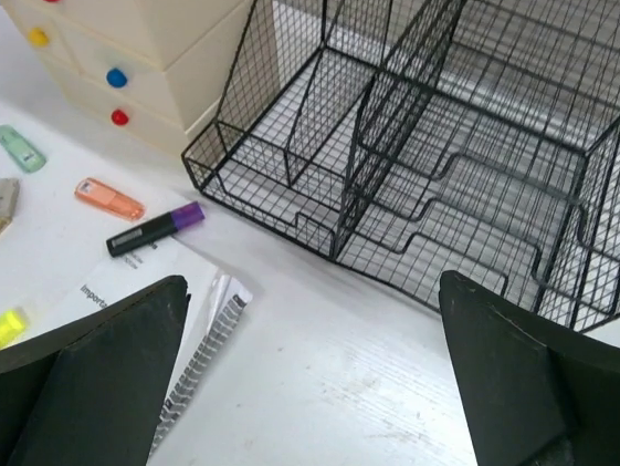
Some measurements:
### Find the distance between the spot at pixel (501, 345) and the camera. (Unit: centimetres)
I'd say 9.5 centimetres.

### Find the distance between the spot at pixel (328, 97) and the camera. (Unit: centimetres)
I'd say 58.8 centimetres.

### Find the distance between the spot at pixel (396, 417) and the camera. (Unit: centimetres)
I'd say 40.4 centimetres.

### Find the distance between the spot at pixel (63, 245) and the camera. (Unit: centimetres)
I'd say 48.8 centimetres.

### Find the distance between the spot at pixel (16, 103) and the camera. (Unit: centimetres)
I'd say 58.4 centimetres.

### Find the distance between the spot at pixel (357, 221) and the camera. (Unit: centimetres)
I'd say 49.4 centimetres.

